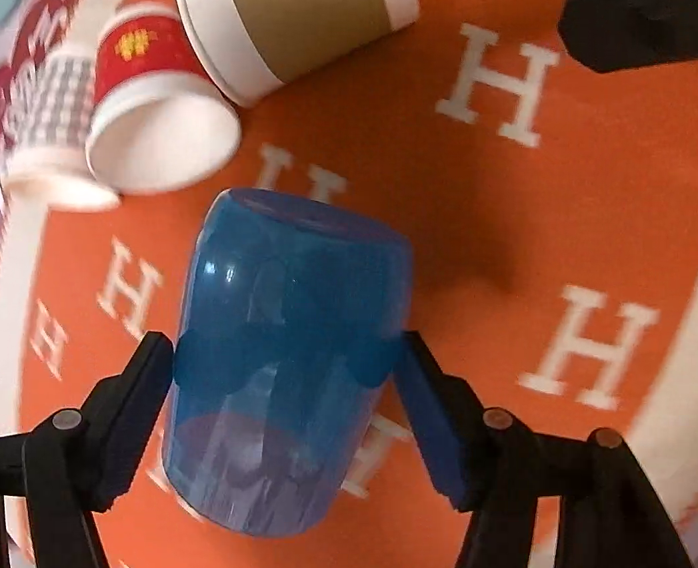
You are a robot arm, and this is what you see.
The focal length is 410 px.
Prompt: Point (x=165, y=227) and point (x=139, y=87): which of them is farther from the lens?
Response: point (x=165, y=227)

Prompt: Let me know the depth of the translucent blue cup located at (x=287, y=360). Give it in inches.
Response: about 3.8 inches

